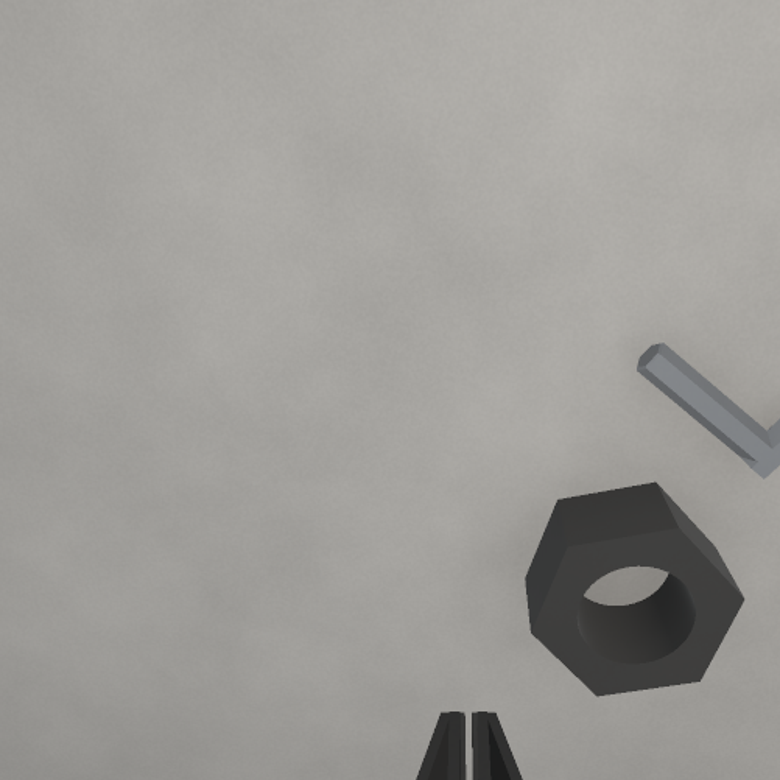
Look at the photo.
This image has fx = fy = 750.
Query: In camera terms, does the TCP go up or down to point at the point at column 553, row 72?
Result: up
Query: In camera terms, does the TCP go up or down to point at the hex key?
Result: up
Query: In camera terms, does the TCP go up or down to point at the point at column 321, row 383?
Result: up
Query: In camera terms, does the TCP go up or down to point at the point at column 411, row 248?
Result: up
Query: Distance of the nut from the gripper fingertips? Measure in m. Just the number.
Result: 0.072
